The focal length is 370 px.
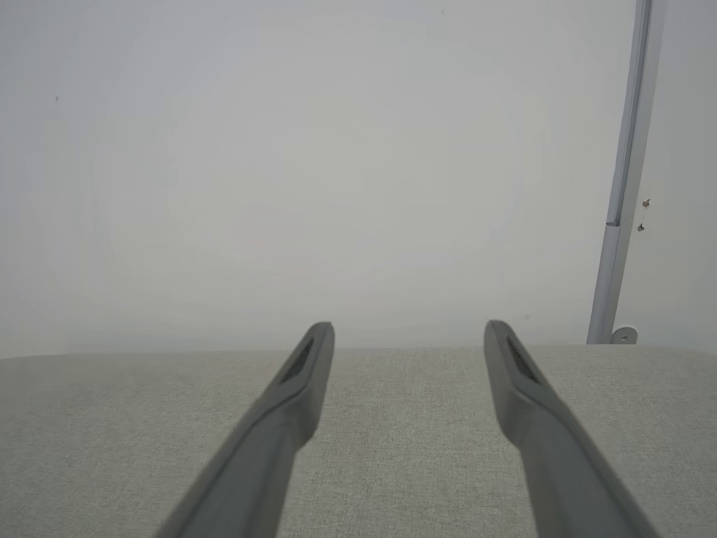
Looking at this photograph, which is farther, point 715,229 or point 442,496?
point 715,229

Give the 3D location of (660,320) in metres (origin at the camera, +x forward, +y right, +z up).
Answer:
(0.572, 0.515, -0.088)

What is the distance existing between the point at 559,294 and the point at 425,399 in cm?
31.2

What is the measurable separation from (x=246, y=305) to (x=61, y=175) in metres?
0.332

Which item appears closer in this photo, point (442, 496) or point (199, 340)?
point (442, 496)

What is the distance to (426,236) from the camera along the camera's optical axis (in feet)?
1.756

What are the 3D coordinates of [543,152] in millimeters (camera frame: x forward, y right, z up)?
(469, 246, 155)

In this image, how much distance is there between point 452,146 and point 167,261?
0.470m

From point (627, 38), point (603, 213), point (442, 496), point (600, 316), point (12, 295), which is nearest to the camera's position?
point (442, 496)

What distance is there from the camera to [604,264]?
54.5 centimetres

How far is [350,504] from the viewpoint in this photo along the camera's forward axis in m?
0.272

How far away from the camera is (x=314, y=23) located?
1.508 ft

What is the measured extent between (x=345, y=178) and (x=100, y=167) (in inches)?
14.26

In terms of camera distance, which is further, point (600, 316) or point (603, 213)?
point (600, 316)

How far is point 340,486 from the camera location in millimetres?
285

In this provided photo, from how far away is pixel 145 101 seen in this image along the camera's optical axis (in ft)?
1.734

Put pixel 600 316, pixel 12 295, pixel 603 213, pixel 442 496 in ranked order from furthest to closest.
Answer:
pixel 12 295 > pixel 600 316 > pixel 603 213 > pixel 442 496

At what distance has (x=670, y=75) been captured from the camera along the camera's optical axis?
1.439 feet

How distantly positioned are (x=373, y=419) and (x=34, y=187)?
2.075 ft

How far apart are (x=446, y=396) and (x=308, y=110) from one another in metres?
0.394

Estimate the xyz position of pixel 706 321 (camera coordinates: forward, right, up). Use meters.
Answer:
(0.558, 0.594, -0.091)

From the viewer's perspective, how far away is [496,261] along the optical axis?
532mm

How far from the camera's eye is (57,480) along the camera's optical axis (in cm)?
33.7
